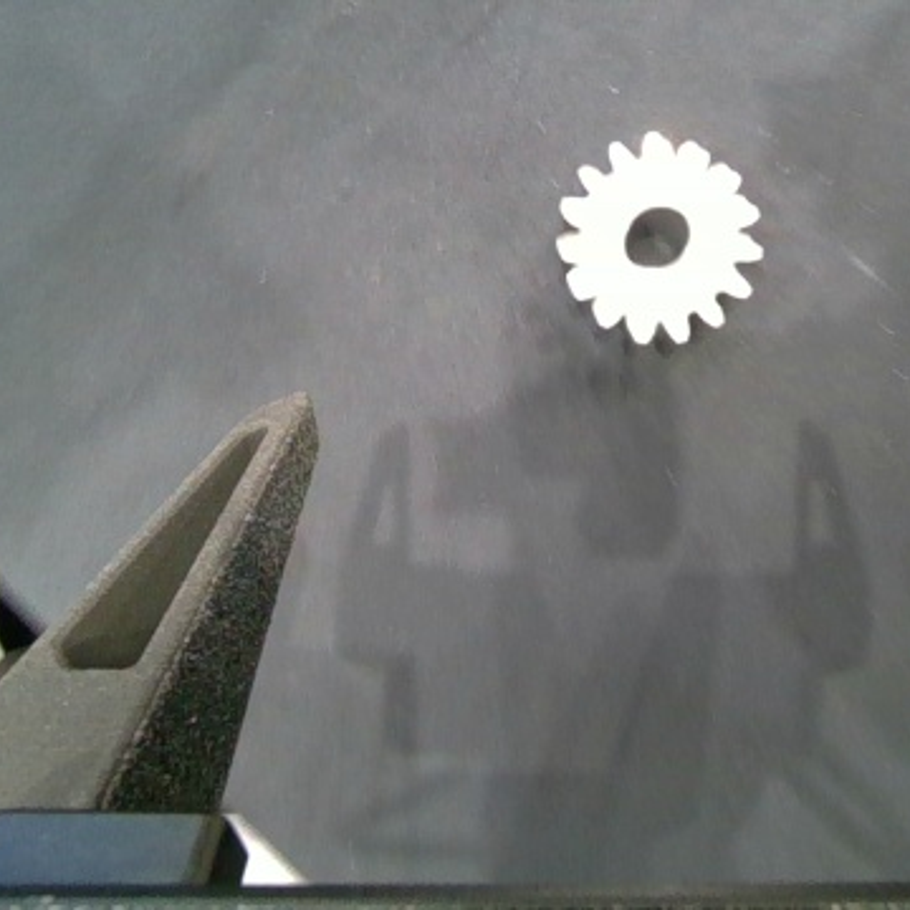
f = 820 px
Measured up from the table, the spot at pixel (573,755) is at 0 mm.
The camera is 200 mm above the table.
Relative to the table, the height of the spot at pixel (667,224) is 21 mm.
